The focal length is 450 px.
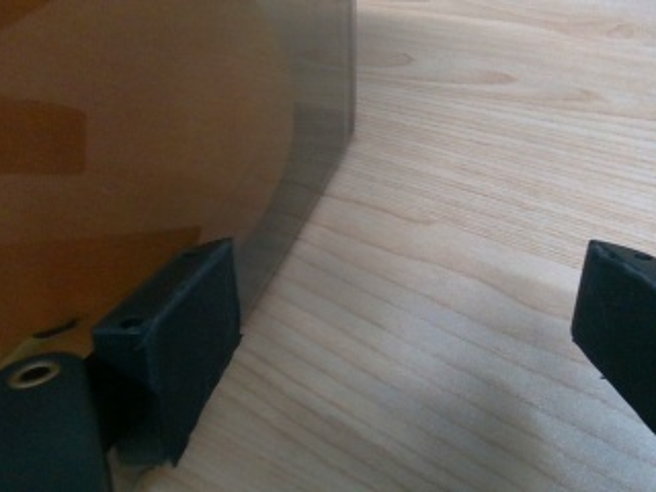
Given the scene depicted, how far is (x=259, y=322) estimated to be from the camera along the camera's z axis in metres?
0.139

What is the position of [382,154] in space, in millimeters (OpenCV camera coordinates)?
(22, -37, 178)

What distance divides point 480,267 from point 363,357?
0.047 m

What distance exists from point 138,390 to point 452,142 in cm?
14.9

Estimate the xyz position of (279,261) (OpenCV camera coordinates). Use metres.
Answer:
(-0.016, 0.005, 0.152)

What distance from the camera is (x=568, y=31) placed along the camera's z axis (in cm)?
21.5

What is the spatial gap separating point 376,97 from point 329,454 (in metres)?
0.151

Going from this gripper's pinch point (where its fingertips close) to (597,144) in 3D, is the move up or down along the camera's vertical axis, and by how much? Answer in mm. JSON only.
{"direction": "up", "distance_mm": 46}

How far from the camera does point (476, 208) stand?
15.4 centimetres

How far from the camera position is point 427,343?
127mm

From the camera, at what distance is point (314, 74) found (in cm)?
14.4

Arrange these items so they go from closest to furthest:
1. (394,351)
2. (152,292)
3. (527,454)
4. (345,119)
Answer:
(152,292)
(527,454)
(394,351)
(345,119)

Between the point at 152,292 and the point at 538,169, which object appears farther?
the point at 538,169

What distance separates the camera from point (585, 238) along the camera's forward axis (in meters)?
0.140

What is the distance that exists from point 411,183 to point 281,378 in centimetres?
8.4

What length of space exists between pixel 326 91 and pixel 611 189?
0.107 metres

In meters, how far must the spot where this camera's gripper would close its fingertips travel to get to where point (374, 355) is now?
0.030

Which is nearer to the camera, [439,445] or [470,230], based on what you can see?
[439,445]

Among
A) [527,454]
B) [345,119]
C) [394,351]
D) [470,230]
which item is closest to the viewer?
[527,454]

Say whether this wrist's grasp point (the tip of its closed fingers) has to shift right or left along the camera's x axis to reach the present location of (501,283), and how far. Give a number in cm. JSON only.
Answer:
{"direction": "right", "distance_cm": 3.6}

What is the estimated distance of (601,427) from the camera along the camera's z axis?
0.348ft

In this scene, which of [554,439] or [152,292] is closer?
[152,292]

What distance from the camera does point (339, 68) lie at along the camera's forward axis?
0.522 feet

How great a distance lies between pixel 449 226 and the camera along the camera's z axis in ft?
0.496

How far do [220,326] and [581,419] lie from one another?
0.300 feet

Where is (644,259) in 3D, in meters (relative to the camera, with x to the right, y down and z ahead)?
(0.061, 0.003, 0.081)

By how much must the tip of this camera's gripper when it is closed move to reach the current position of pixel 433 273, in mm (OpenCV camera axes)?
(16, 2, 29)
